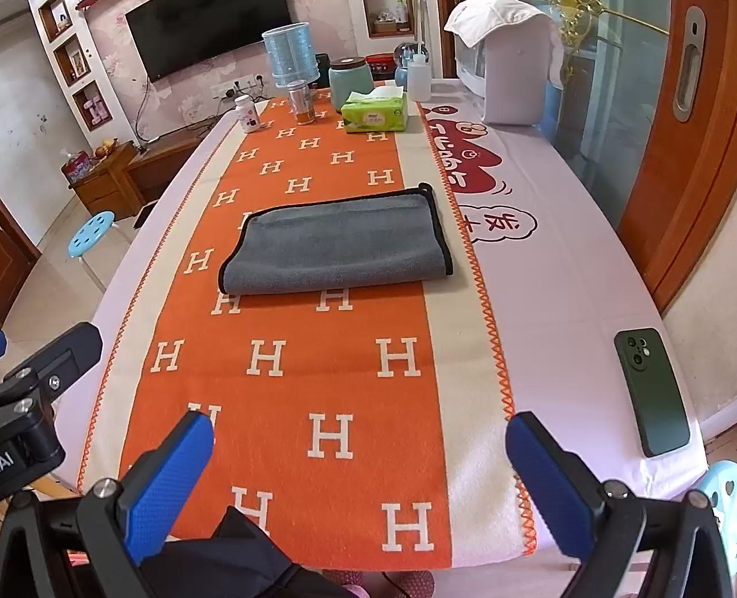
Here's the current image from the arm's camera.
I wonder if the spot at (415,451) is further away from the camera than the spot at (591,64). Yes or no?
no

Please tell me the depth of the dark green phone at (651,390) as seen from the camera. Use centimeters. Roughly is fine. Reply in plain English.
Somewhere near 28 cm.

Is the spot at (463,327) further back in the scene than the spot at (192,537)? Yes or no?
yes

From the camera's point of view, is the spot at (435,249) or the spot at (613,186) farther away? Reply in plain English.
The farther one is the spot at (613,186).

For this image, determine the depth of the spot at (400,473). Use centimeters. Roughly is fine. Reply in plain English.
Depth: 29 cm.

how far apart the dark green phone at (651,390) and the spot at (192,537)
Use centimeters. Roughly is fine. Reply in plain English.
Approximately 51 cm.

